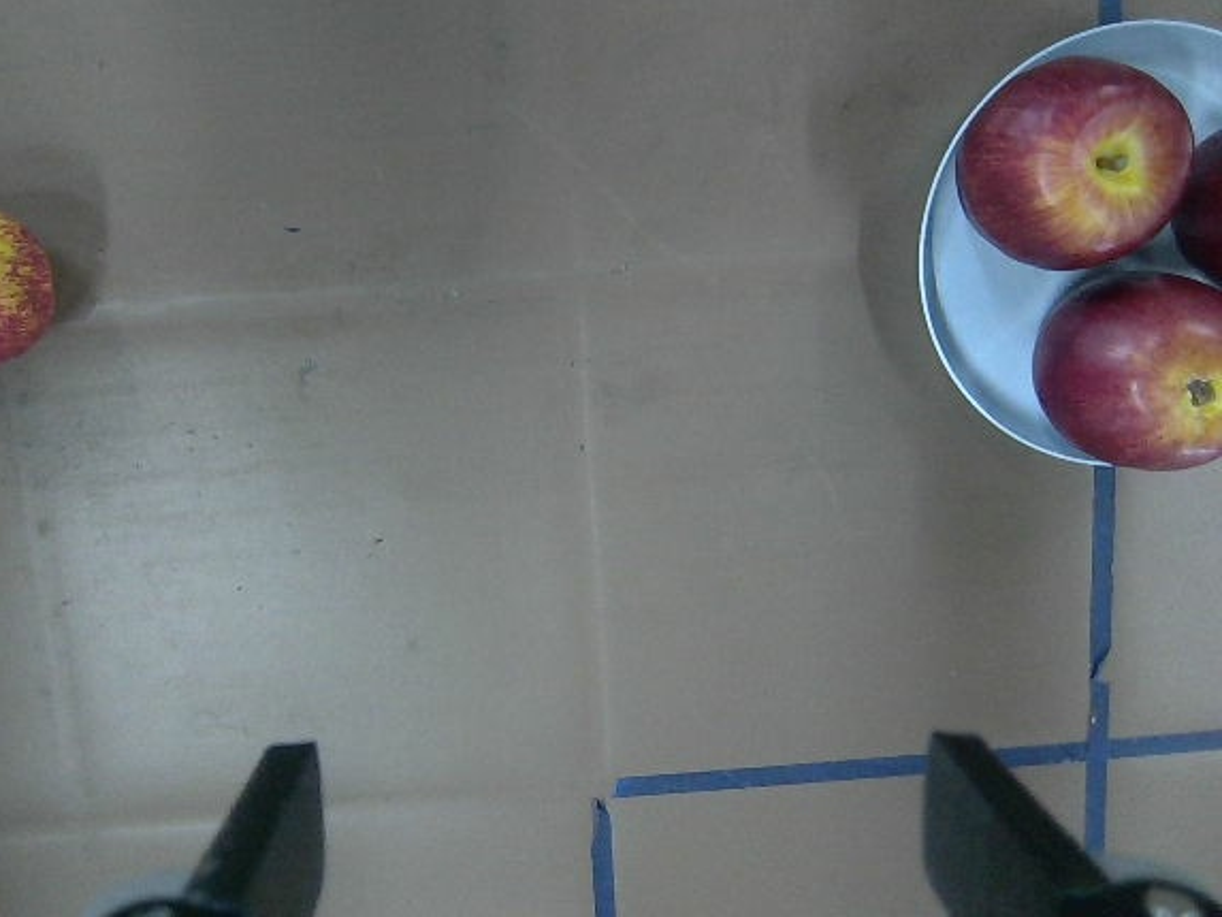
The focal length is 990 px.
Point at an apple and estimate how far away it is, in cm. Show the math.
Position in the image: (1073, 158)
Edges: (968, 127), (1178, 197)
Size in the image = √((1178 − 968)² + (197 − 127)²) = 221 px
Actual size ≈ 7.8 cm
Depth = focal length × actual size ÷ size in the image = 990 × 7.8 ÷ 221 = 34.9 cm
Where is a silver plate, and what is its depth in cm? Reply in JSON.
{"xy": [988, 299], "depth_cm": 42.9}
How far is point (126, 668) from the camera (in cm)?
45.7
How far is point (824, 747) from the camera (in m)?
0.468
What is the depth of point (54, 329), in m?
0.432
